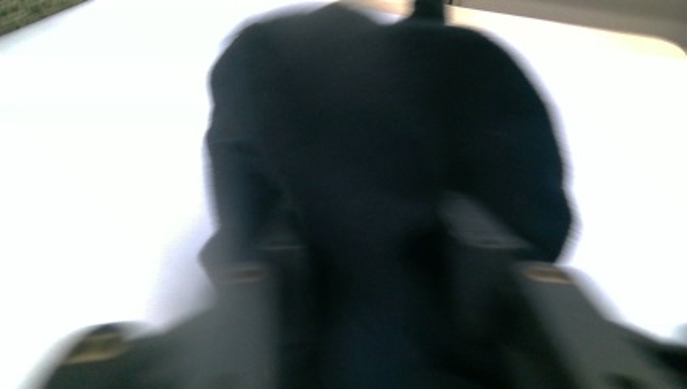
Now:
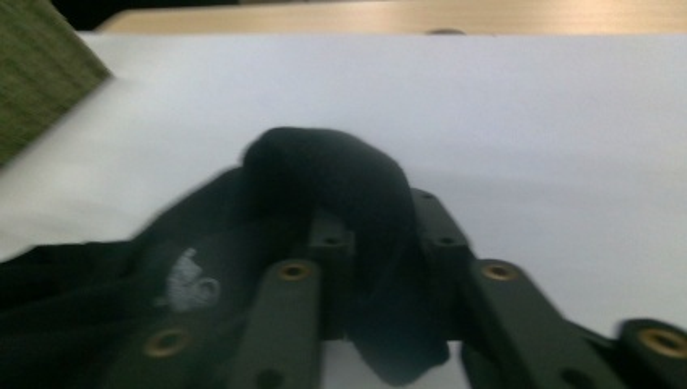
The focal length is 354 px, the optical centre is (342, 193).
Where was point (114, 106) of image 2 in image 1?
[101, 21]
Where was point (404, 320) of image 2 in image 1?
[457, 140]
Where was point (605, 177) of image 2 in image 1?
[558, 126]
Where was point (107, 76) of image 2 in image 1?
out of view
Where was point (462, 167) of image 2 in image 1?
hidden
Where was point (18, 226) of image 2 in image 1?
out of view
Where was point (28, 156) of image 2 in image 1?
out of view
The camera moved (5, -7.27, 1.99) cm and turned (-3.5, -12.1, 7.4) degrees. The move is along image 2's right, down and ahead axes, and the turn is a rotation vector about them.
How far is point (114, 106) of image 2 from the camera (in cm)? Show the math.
Same point in image 1: (101, 21)
Lens distortion: small
Without the rotation = (101, 21) rotated by (3.5, 12.1, -7.4) degrees = (174, 41)
Disparity in y = 41 - 106 = -65 px
Pixels from centre = 41 - 193 = -152 px
Depth = (focal length * move down - pixels from centre * move ahead) / disparity = (354 * (-7.27) - (-152) * 1.99) / (-65) = (-2573.58 - (-302.48)) / (-65) = -2271.1 / (-65) = 34.9 cm
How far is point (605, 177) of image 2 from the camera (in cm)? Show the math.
Same point in image 1: (558, 126)
Lens distortion: small
Without the rotation = (558, 126) rotated by (3.5, 12.1, -7.4) degrees = (668, 51)
Disparity in y = 51 - 177 = -126 px
Pixels from centre = 51 - 193 = -142 px
Depth = (focal length * move down - pixels from centre * move ahead) / disparity = (354 * (-7.27) - (-142) * 1.99) / (-126) = (-2573.58 - (-282.58)) / (-126) = -2291 / (-126) = 18.2 cm
